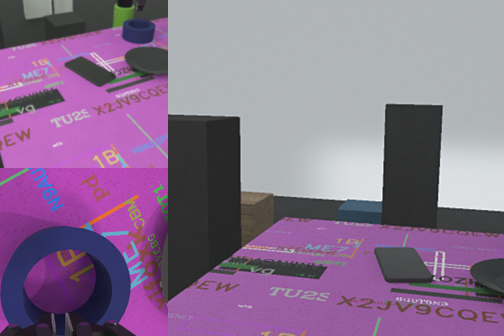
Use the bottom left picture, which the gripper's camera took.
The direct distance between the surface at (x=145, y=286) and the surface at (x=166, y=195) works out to 10.8 cm.
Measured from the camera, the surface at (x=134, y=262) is 24.1 cm away.
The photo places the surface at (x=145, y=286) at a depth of 24.9 cm.
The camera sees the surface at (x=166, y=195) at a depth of 24.2 cm.
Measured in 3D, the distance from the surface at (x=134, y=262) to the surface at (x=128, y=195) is 7.3 cm.
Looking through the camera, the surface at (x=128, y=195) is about 22.9 cm away.
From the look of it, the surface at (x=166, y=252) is 23.2 cm from the camera.
